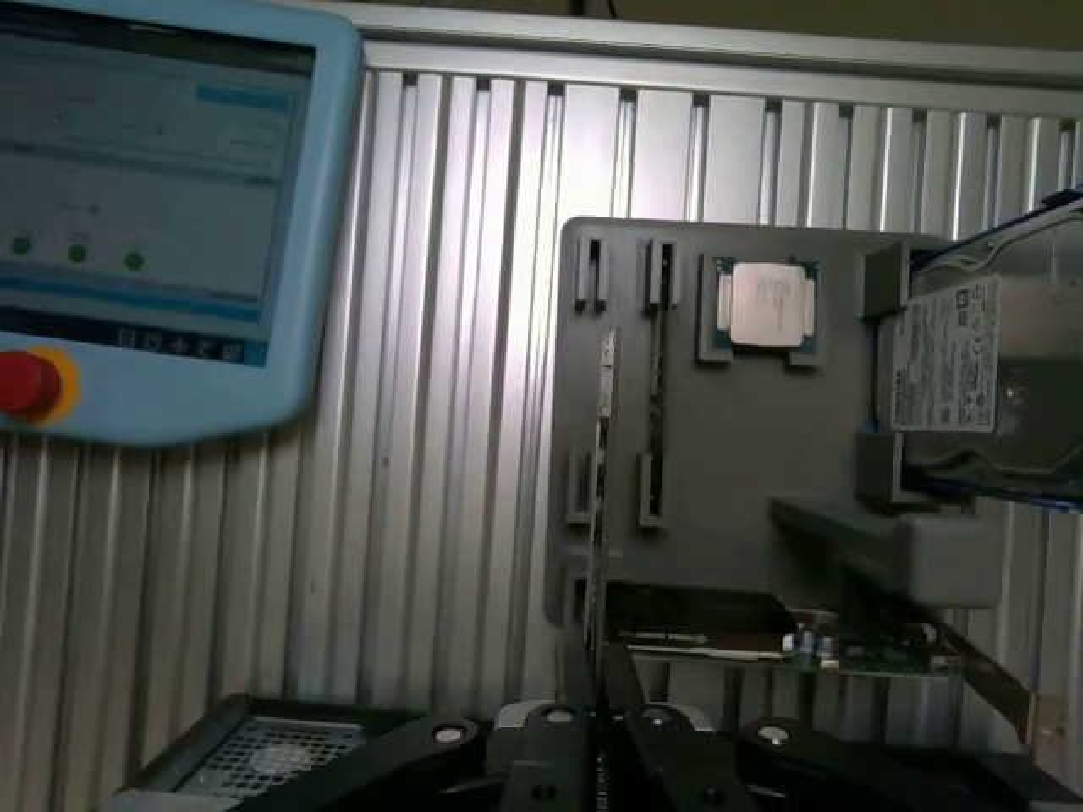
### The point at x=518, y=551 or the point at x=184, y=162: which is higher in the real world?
the point at x=184, y=162

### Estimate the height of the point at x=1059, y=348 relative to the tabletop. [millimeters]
138 mm

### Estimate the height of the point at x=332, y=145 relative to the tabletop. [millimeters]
34 mm

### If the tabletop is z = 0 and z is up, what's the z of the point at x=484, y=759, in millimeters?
257 mm

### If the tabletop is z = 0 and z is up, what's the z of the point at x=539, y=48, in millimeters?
0 mm

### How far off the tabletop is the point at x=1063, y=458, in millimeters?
140 mm

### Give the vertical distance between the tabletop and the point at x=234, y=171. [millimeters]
31 mm

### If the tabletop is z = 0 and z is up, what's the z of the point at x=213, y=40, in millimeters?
30 mm

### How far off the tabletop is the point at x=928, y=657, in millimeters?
82 mm

